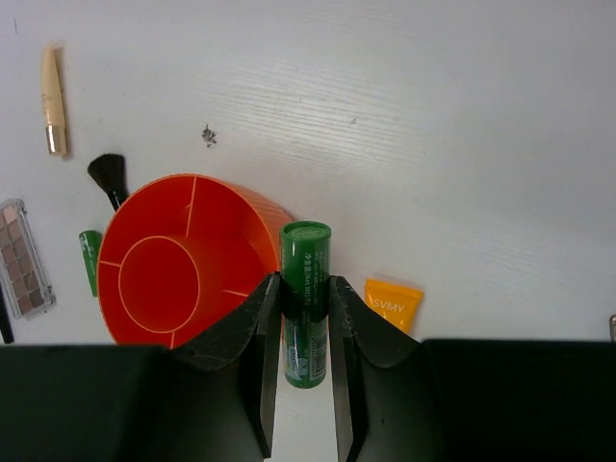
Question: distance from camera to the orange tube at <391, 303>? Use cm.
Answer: approximately 29.8cm

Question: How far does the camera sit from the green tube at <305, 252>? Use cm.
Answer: approximately 12.9cm

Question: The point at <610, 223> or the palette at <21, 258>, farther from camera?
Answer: the palette at <21, 258>

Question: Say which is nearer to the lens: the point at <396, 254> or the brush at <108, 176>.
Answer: the point at <396, 254>

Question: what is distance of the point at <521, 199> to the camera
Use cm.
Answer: approximately 28.6cm

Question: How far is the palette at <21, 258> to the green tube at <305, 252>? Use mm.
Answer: approximately 435mm

